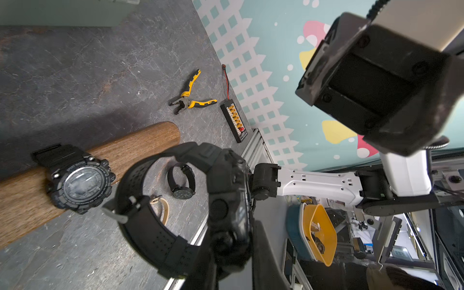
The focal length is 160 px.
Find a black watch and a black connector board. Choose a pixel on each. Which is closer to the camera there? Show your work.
Black watch: pixel (81, 176), depth ~ 16.4 cm
Black connector board: pixel (228, 107), depth ~ 56.5 cm
Comparison: 16.4 < 56.5
Closer: black watch
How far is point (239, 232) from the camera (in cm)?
7.3
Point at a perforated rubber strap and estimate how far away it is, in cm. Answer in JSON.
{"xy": [55, 155], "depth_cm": 16.2}
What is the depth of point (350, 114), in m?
0.146
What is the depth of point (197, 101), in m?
0.450
